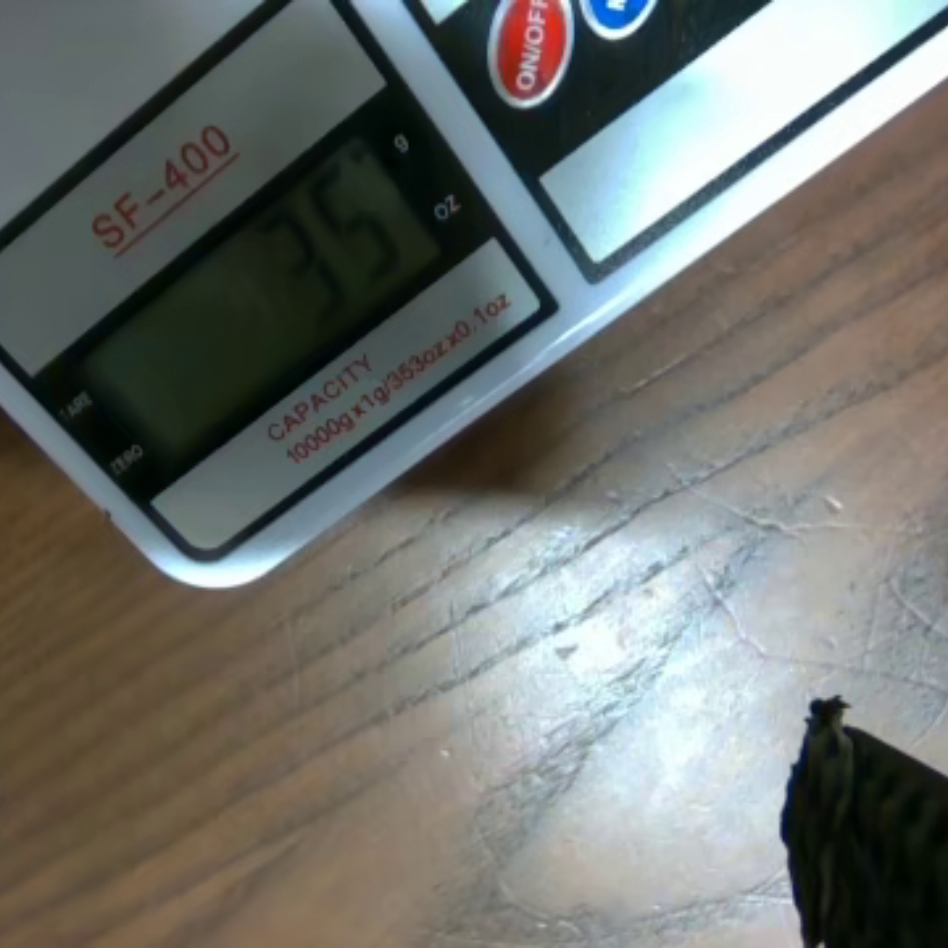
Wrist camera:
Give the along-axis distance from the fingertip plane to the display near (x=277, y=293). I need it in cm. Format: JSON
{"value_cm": 4.9}
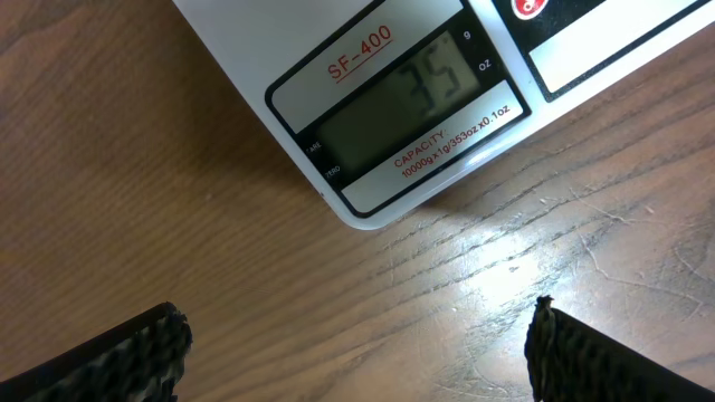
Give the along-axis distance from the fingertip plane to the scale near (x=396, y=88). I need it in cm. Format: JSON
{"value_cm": 4.8}
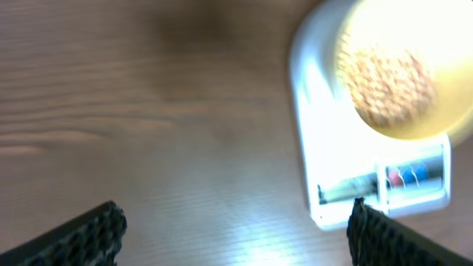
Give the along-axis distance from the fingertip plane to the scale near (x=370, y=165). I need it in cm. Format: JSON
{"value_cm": 13.2}
